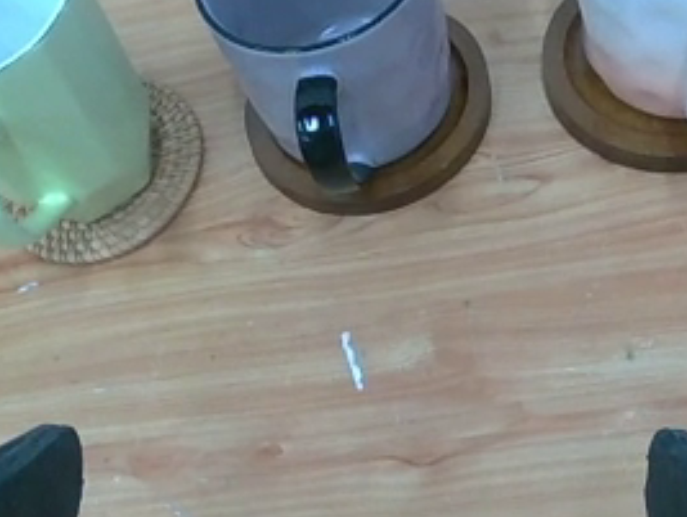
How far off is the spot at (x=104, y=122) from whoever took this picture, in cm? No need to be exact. approx. 40 centimetres
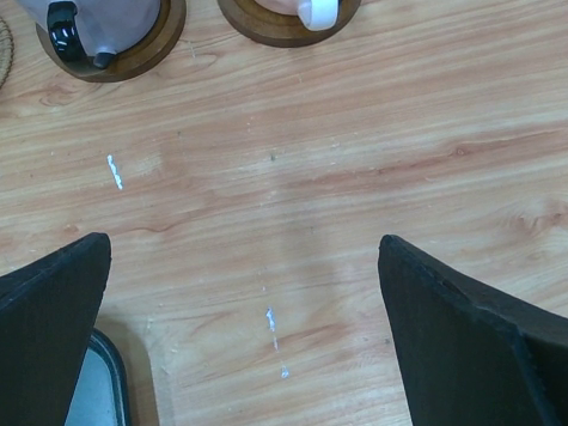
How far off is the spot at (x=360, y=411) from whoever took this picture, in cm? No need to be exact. approx. 28 centimetres
